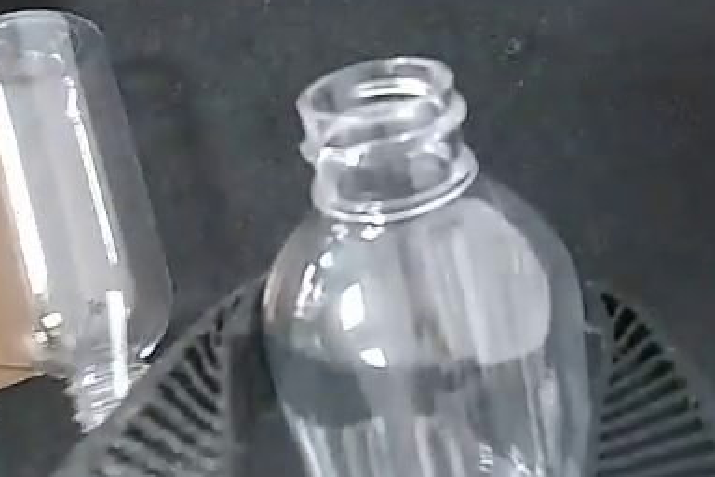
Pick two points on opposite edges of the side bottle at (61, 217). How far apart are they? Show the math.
Actual size: about 3.6 cm
Opposite edges: (14, 228), (148, 199)
Size in pixels = sqrt((148 - 14)^2 + (228 - 199)^2) = 137 px
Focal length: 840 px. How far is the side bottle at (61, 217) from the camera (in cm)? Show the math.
Distance = focal length * actual size / size in pixels = 840 * 3.6 / 137 = 22.1 cm
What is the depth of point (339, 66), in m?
0.246
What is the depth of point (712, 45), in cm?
22.8
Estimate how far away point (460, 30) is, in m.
0.242
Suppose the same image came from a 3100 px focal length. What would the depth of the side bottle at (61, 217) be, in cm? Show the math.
Distance = focal length * actual size / size in pixels = 3100 * 3.6 / 137 = 81.5 cm
